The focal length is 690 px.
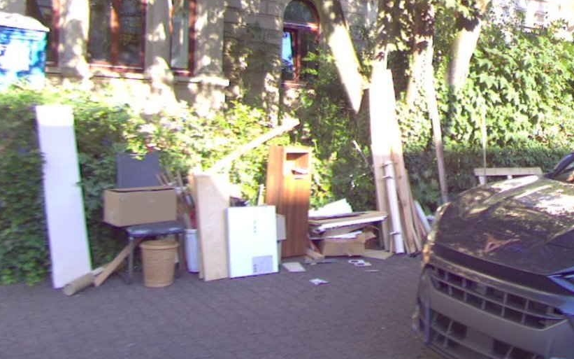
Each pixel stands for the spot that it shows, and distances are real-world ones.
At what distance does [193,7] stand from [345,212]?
24.6ft

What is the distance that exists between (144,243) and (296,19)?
45.0 ft

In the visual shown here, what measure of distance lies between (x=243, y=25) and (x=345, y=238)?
8.96 m

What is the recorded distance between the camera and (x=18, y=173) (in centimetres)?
606

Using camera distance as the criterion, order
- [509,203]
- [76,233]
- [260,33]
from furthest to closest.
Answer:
[260,33] → [76,233] → [509,203]

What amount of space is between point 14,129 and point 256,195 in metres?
2.21

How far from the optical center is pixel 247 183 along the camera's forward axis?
756 centimetres

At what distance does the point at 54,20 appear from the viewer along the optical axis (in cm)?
1238

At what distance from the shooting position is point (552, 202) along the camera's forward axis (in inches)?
136

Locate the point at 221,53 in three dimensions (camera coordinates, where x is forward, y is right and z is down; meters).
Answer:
(14.58, -1.29, -2.48)

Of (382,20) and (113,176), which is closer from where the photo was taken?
(113,176)

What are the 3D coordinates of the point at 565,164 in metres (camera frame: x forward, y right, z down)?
(4.49, 1.89, -0.09)

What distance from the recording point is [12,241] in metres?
6.08

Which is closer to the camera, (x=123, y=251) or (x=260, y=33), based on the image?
(x=123, y=251)

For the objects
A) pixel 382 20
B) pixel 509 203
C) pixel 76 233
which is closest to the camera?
pixel 509 203

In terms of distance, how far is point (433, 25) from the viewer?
295 inches

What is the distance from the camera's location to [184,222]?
20.8ft

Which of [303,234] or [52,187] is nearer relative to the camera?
[52,187]

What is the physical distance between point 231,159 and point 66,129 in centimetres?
149

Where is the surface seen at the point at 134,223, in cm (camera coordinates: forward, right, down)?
(590, -117, 33)

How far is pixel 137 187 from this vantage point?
5968 millimetres

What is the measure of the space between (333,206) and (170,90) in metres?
6.21

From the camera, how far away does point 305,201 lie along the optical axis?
24.5 ft
